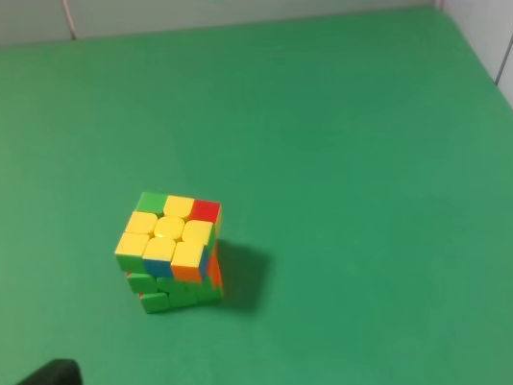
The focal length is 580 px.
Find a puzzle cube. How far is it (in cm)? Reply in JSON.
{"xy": [166, 249], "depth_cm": 37.5}
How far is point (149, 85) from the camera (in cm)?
57.7
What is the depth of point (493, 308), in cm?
42.3
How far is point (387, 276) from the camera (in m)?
0.44
